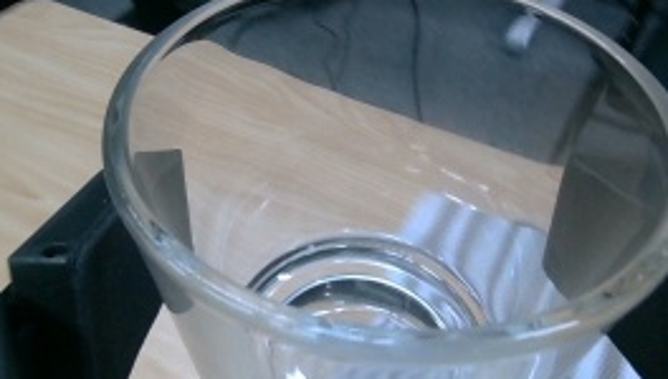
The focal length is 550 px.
### I'd like to know the distance between the spot at pixel x=659, y=31 and the spot at pixel x=122, y=251.
[a] 88.7 centimetres
[b] 38.4 centimetres
[c] 58.3 centimetres
[a]

### distance camera the spot at pixel x=659, y=31
[a] 194.9 centimetres
[b] 78.0 centimetres
[c] 123.3 centimetres
[b]

### Depth to the spot at pixel x=266, y=266, please.
[a] 13.9 centimetres
[b] 6.5 centimetres
[a]

### What distance is the spot at pixel x=99, y=6 from the camera at?
[a] 130.7 centimetres
[b] 248.6 centimetres
[c] 68.7 centimetres
[a]

### Estimate the distance from the camera to the spot at pixel x=105, y=324.
[a] 13.3 centimetres
[b] 7.3 centimetres
[b]

### Tell me which of the spot at pixel x=150, y=354 and the spot at pixel x=259, y=200 sits nearer to the lens.
[a] the spot at pixel x=150, y=354
[b] the spot at pixel x=259, y=200
[b]

### Give me the range from the camera to the spot at pixel x=122, y=251.
[a] 7.7 centimetres
[b] 13.8 centimetres
[c] 4.3 centimetres
[d] 24.5 centimetres
[a]

### Using depth, how far is the spot at pixel x=259, y=200 from the spot at pixel x=266, y=266? I need it in cm.
1.7 centimetres.

